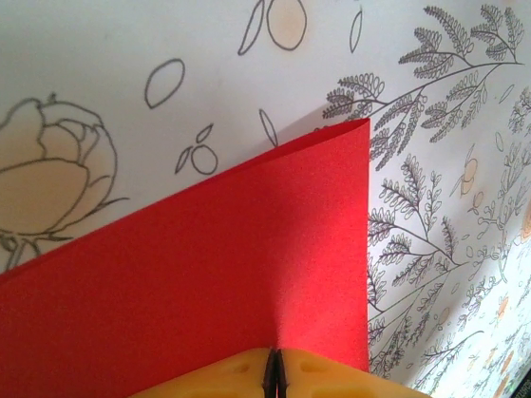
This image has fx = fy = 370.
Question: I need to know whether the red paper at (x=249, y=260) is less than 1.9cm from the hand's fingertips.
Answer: no

